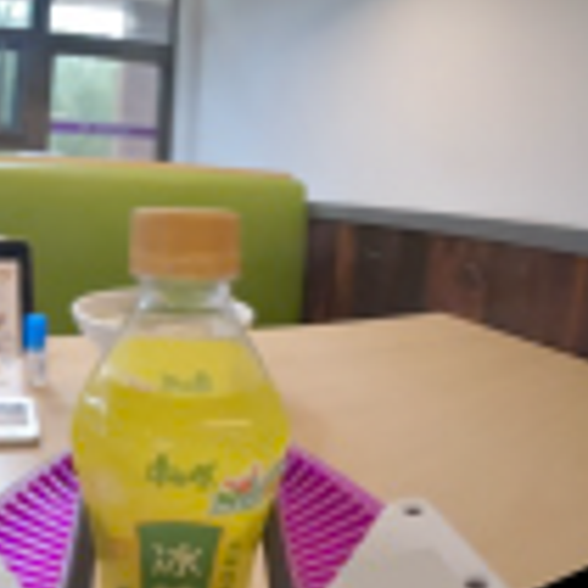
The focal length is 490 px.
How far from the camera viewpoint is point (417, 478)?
0.414 m

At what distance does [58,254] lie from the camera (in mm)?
1190

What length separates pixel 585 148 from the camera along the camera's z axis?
95.3 cm

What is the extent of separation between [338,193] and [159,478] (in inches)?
69.01

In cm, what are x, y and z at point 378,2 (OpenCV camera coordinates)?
(35.1, -99.5, 148.7)

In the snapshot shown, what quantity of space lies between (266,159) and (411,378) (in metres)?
1.742

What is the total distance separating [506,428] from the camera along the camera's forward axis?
0.523 metres

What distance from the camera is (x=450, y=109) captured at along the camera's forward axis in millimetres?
1308

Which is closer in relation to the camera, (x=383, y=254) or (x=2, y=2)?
(x=383, y=254)

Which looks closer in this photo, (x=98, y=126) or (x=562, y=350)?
(x=562, y=350)

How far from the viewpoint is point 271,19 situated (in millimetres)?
2081

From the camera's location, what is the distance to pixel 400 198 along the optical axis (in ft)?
4.994

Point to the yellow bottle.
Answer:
(176, 473)

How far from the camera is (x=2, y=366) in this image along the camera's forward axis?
20.46 inches

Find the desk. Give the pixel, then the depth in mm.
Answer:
[501, 417], 552 mm

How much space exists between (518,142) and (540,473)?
95.8cm

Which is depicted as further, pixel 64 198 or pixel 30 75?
pixel 30 75

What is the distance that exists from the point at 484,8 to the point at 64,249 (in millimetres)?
1360

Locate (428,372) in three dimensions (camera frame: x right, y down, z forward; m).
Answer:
(0.206, 0.117, 0.712)
